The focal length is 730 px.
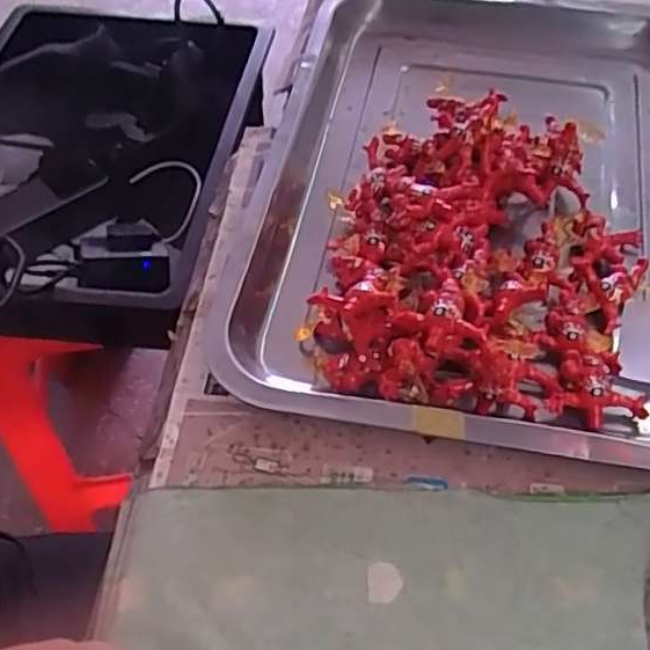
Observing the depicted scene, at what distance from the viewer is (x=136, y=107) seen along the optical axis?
89.4cm

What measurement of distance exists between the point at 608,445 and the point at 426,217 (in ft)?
0.484

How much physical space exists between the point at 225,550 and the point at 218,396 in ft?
0.262

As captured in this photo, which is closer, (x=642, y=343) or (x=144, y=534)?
(x=144, y=534)

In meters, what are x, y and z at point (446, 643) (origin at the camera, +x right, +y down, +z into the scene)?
(0.049, 0.130, 0.287)

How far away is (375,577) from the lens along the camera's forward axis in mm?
305

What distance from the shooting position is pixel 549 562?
0.305 m

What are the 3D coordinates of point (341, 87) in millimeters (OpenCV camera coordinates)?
(12, -156, 496)

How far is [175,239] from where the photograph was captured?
2.532ft

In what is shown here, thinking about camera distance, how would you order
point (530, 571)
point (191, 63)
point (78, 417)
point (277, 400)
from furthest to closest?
point (78, 417)
point (191, 63)
point (277, 400)
point (530, 571)

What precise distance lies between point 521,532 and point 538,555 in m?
0.012

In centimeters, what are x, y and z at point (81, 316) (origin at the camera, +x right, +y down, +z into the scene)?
(-21.3, -0.6, 66.2)

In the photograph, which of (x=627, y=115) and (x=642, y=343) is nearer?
(x=642, y=343)

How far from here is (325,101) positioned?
48.4 centimetres

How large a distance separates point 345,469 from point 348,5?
342mm

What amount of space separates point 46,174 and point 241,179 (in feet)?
1.376

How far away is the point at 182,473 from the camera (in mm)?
338

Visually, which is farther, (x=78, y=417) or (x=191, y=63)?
(x=78, y=417)

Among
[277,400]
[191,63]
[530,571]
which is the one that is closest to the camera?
[530,571]

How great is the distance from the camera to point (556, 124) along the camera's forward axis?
1.449 feet

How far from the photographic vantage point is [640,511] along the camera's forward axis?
0.312m

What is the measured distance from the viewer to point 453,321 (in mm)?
331

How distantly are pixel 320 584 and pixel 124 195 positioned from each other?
0.619 metres
